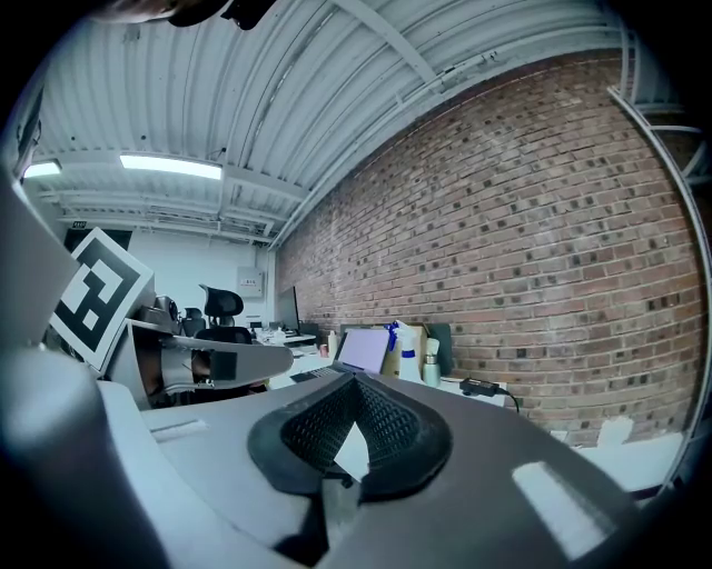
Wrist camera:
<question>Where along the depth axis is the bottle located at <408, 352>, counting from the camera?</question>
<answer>The estimated depth of the bottle located at <408, 352> from the camera is 36.1 centimeters.</answer>
